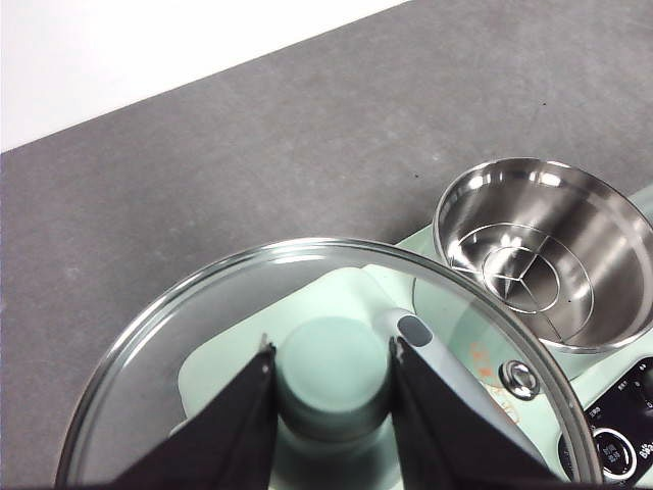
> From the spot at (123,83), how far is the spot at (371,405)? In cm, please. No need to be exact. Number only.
57
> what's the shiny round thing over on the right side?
a stainless steel pot
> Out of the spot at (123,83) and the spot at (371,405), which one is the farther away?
spot at (123,83)
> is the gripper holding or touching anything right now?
yes, it's gripping the round pale green knob of a glass lid.
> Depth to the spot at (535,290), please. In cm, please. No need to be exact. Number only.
39
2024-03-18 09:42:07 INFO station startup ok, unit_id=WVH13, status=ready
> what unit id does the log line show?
the unit id in the log is WVH13.
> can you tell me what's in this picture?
a gripper holds a clear glass lid by its pale green knob above a mint green kitchen appliance with a steel pot, all on a dark grey surface.
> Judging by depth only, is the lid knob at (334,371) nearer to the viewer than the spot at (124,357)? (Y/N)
Y
